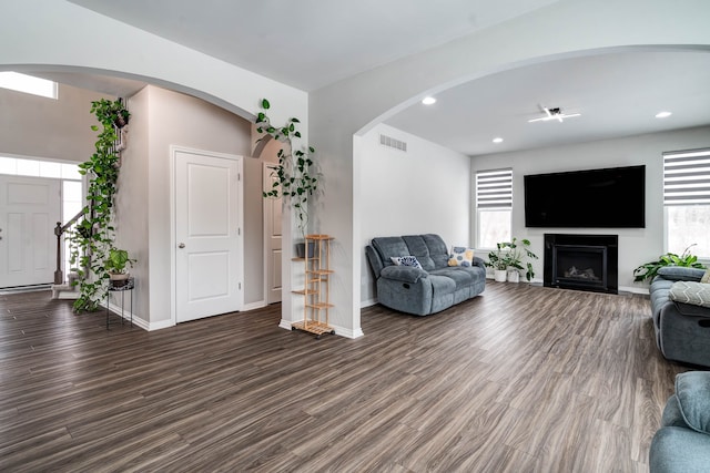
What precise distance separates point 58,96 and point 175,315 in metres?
4.93

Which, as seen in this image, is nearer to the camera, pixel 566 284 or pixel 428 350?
pixel 428 350

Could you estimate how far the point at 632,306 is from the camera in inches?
199

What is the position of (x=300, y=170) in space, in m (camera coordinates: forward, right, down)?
(3.89, -0.61, -0.75)

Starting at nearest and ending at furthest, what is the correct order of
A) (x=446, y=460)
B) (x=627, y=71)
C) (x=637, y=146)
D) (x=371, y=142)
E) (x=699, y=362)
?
1. (x=446, y=460)
2. (x=699, y=362)
3. (x=627, y=71)
4. (x=371, y=142)
5. (x=637, y=146)

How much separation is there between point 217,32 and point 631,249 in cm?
698

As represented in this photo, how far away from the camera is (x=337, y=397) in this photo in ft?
7.86

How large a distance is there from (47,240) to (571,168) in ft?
31.8

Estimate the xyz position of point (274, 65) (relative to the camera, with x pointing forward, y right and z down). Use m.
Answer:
(3.34, -0.77, -1.64)

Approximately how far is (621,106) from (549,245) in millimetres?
2961

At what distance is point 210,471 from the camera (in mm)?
1675

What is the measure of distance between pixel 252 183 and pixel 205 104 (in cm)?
110

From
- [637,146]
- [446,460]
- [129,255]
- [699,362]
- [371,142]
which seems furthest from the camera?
[637,146]

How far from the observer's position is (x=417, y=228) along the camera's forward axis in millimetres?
6098

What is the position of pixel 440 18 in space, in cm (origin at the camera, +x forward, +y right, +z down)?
(254, 63, -159)

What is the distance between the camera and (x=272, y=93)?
3686 millimetres

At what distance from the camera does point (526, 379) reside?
2697mm

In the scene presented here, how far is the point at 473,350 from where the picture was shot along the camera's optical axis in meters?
3.30

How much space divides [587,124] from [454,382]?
479 cm

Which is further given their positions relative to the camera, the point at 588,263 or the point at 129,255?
the point at 588,263

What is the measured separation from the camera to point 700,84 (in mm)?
3824

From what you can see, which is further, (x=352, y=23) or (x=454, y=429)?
(x=352, y=23)

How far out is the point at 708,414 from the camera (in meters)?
1.17
